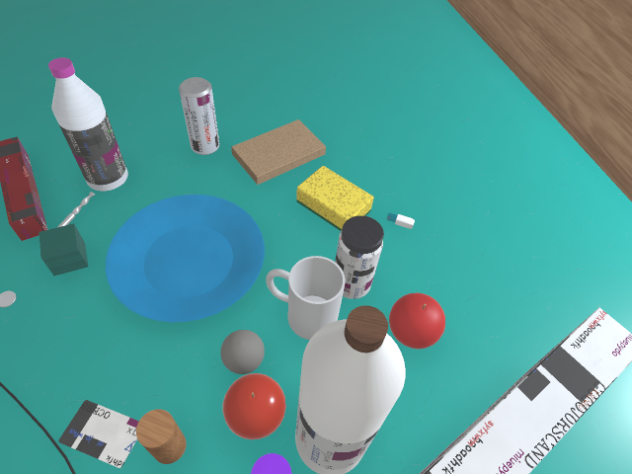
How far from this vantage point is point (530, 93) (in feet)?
3.43

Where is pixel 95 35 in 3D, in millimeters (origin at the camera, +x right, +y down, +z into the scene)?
(-507, -464, 1082)

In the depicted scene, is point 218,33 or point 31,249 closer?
point 31,249

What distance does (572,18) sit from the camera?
904 mm

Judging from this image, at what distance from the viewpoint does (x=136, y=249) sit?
72.4cm

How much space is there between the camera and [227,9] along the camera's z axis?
3.888 feet

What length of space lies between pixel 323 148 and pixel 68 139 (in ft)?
1.38

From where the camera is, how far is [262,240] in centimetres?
73.0

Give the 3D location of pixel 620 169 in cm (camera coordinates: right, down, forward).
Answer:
(56.3, -12.5, 87.0)

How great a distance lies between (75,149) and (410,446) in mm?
647

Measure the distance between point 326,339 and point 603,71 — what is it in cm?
80.7

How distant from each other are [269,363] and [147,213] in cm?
31.5

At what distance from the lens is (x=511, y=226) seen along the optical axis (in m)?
0.81

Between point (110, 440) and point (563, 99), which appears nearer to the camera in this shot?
point (110, 440)

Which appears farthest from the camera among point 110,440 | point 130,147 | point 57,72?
point 130,147

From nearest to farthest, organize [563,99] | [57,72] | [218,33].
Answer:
[57,72]
[563,99]
[218,33]

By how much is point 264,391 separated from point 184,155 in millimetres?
493

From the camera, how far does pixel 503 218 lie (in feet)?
2.69

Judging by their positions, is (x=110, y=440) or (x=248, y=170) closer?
(x=110, y=440)

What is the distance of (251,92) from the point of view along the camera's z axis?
0.99 m

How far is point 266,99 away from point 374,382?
2.461ft

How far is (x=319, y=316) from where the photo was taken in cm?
60.5

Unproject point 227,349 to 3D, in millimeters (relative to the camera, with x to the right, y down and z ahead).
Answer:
(-111, 141, 593)
